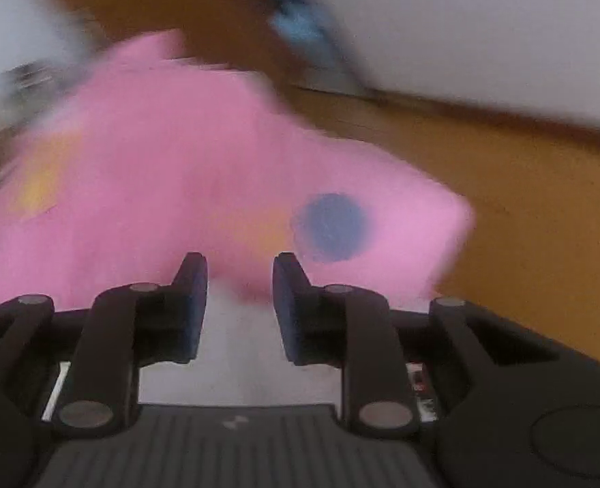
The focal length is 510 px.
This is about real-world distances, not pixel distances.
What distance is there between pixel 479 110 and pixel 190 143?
1.15 metres

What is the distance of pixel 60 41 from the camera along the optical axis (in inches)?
73.38

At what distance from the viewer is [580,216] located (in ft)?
3.18

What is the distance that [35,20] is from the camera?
1.80m

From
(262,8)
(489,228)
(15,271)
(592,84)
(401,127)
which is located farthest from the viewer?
(262,8)

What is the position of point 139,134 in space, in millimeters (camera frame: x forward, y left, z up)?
(369, 121, 82)

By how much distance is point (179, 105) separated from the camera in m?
0.38

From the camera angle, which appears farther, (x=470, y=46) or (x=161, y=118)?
(x=470, y=46)

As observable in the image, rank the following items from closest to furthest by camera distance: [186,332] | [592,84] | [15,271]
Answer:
1. [186,332]
2. [15,271]
3. [592,84]

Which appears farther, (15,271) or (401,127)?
(401,127)

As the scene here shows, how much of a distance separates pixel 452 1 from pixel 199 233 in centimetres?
98.1

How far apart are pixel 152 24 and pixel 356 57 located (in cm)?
82.2

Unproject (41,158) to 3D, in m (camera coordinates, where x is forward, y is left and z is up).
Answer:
(0.384, 0.214, 0.066)

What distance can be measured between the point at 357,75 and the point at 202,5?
718mm

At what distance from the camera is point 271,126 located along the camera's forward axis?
15.09 inches

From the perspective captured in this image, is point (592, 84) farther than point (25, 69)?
No

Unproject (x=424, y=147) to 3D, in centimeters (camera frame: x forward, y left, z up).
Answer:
(144.1, -36.3, 26.7)

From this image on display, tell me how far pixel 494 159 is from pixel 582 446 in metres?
1.30

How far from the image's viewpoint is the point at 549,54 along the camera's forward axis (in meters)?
0.94

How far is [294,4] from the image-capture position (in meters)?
1.66

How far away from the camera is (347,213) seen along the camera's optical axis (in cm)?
36.9

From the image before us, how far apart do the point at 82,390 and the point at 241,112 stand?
339mm

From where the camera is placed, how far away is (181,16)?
6.085ft
